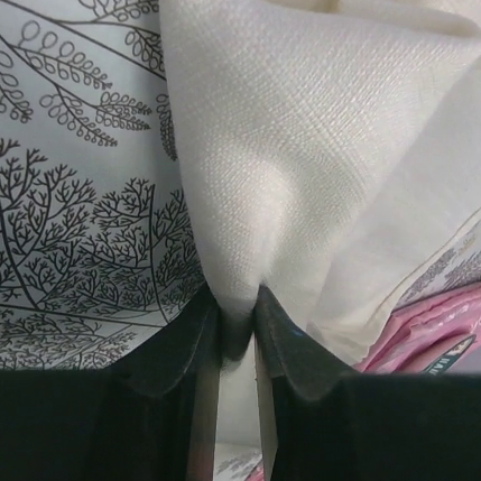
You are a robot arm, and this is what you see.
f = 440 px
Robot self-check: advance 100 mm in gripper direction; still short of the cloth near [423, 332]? No.
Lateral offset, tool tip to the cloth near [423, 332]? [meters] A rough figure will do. Right: 0.13 m.
